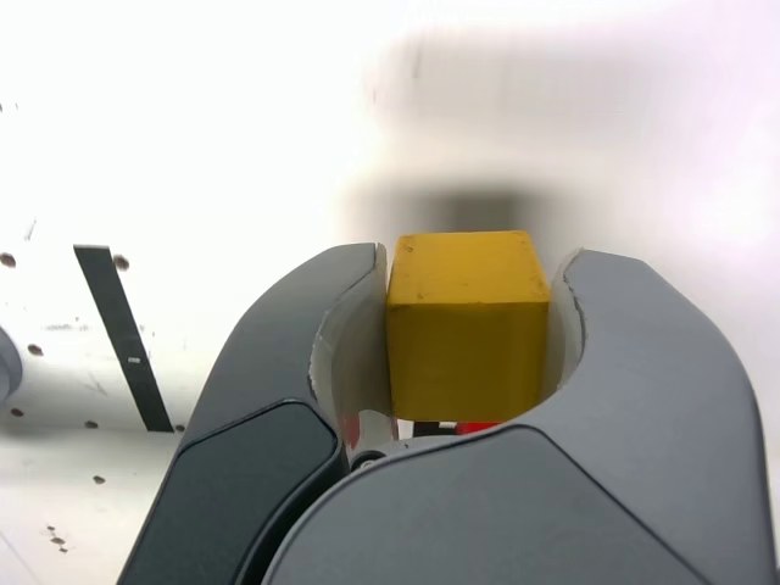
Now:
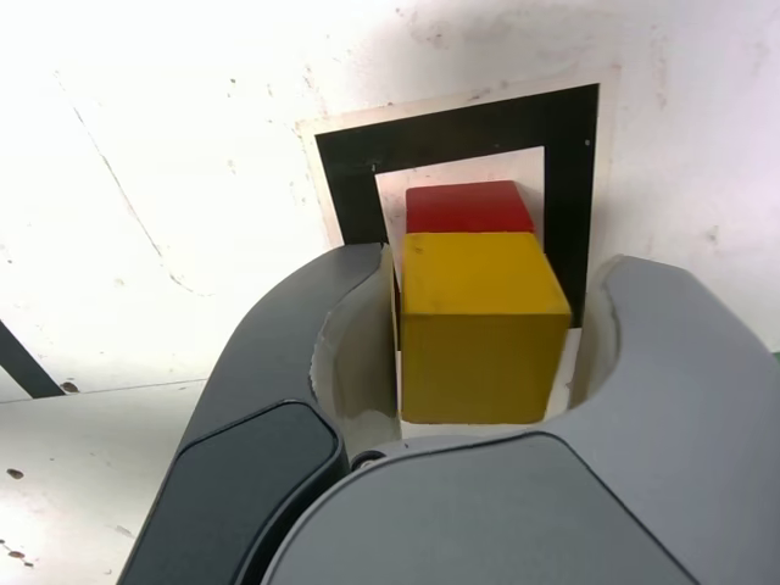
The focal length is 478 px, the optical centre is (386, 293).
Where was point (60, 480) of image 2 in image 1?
[133, 489]
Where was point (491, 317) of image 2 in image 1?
moved
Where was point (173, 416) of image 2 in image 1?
hidden
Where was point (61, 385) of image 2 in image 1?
[174, 425]
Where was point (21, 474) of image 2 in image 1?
[103, 481]
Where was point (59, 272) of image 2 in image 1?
[214, 357]
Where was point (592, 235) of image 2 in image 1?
hidden
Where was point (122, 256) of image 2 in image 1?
hidden
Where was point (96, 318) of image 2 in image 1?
hidden
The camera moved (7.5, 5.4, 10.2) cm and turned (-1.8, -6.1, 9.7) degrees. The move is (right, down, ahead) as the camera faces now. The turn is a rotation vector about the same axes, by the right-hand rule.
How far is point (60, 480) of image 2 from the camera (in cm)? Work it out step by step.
Same point in image 1: (133, 489)
Lens distortion: small
Without the rotation = (133, 489) rotated by (1.8, 6.1, -9.7) degrees = (230, 497)
Disparity in x = 230 - 60 = 170 px
Pixels from centre = 230 - 386 = -156 px
Depth = (focal length * move right - pixels from centre * move ahead) / disparity = (478 * 7.5 - (-156) * 10.2) / 170 = (3585 - (-1591.2)) / 170 = 5176.2 / 170 = 30.4 cm
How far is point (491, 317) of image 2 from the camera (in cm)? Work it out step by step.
Same point in image 1: it moved, so can't triangulate
Estimated depth: about 11.1 cm
